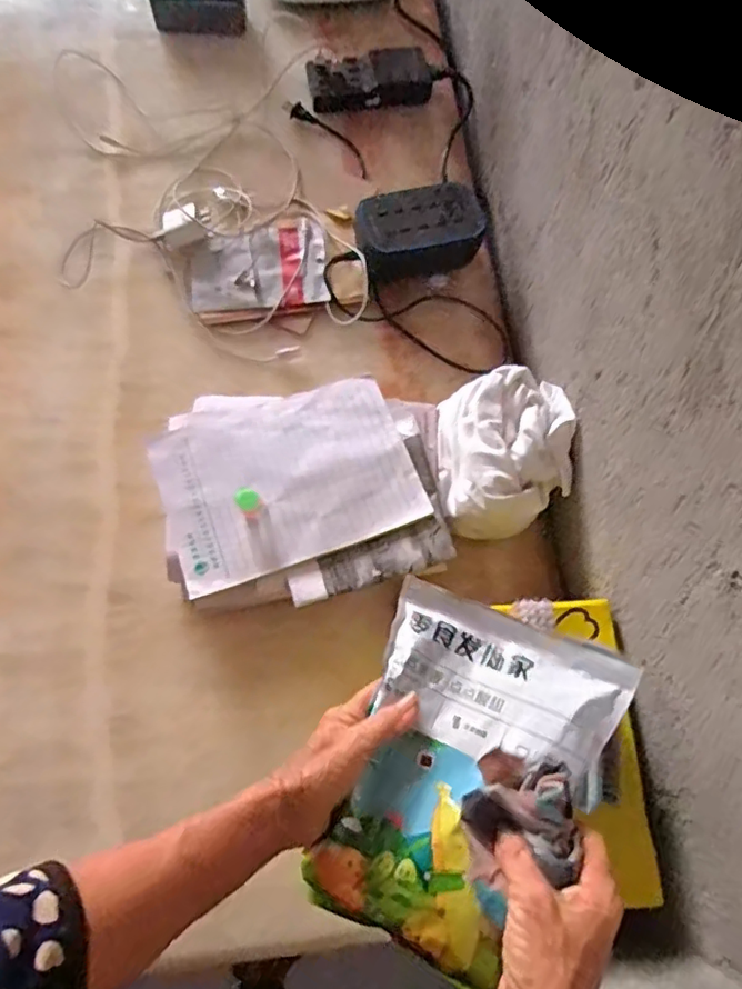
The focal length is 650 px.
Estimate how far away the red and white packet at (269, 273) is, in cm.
81.9
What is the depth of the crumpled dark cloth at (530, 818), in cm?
39.4
